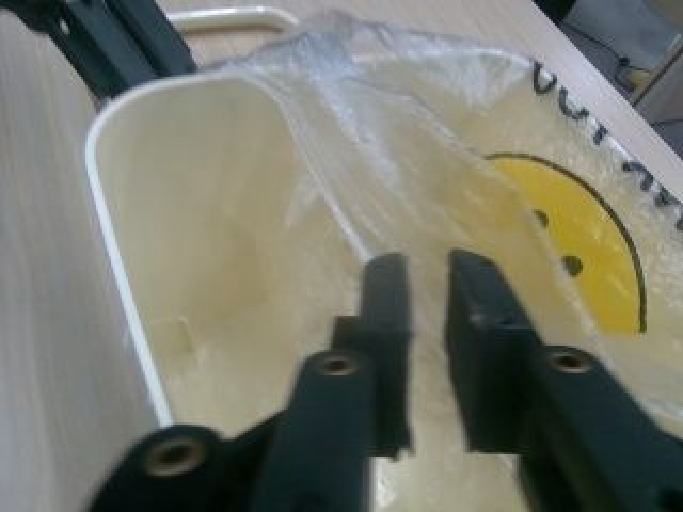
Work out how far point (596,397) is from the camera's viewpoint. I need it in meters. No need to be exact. Close to 0.06 m.
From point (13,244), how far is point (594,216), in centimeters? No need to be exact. Roughly 27 cm.
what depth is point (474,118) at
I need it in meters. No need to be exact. Point (474,118) sits about 0.18 m away.
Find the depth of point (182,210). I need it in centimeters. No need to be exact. Depth: 17 cm.
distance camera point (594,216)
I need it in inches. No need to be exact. 6 in from the camera.
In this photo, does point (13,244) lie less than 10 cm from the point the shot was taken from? no
